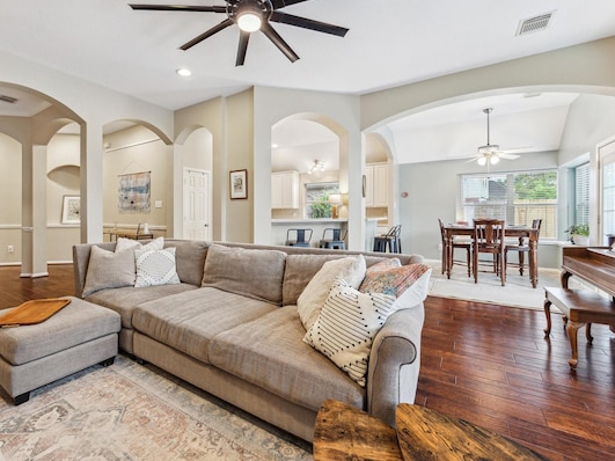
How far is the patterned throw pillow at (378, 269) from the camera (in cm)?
171.1
